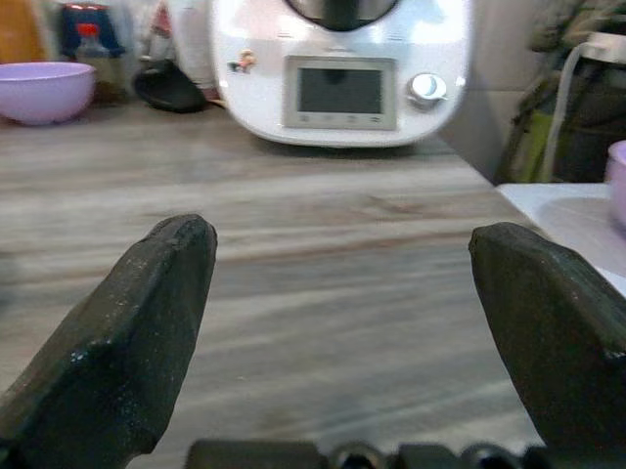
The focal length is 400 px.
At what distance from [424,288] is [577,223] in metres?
0.188

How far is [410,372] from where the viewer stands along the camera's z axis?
18.7 centimetres

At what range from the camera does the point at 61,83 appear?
49.3cm

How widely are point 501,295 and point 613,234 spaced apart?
30.9 cm

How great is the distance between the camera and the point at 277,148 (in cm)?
46.6

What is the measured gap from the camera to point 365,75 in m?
0.434

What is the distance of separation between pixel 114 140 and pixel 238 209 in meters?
0.251

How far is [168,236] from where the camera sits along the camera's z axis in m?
0.081

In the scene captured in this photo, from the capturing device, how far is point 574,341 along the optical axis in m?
0.065

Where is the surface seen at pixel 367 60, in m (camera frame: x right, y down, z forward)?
(0.059, -0.186, 0.439)

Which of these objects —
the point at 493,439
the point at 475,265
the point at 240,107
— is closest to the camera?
the point at 475,265

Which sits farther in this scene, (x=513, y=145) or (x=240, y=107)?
(x=513, y=145)

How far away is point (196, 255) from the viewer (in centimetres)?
8.7

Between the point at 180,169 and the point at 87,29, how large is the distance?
0.345m

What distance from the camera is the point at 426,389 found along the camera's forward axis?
18.0 centimetres

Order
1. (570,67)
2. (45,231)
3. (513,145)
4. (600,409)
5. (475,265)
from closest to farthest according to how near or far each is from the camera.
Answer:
(600,409), (475,265), (45,231), (570,67), (513,145)

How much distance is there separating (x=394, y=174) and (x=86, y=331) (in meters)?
0.373

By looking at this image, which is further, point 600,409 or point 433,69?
point 433,69

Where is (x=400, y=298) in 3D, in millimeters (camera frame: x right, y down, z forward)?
(52, 43, 235)

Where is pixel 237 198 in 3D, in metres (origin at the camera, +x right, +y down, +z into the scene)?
(-0.067, -0.025, 0.345)

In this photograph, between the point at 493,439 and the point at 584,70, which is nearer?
the point at 493,439

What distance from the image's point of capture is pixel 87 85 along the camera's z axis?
530 mm

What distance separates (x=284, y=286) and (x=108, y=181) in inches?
9.13
